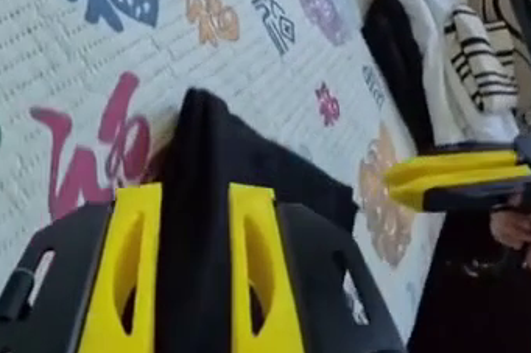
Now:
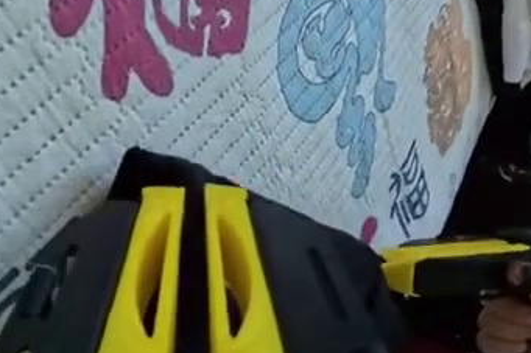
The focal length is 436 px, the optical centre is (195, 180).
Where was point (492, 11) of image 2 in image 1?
[424, 131]
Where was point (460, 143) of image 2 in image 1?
[413, 254]
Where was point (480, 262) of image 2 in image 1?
moved
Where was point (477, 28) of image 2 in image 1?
[412, 149]
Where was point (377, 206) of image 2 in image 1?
hidden
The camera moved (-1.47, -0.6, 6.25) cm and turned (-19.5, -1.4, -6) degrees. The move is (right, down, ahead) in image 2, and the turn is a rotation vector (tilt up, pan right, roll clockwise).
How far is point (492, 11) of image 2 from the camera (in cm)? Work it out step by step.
In image 1: (424, 131)
Lens distortion: too large to triangulate
Depth by eye ≈ 42.0 cm
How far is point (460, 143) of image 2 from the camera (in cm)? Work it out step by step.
In image 1: (413, 254)
Lens distortion: too large to triangulate
Depth by eye ≈ 41.2 cm
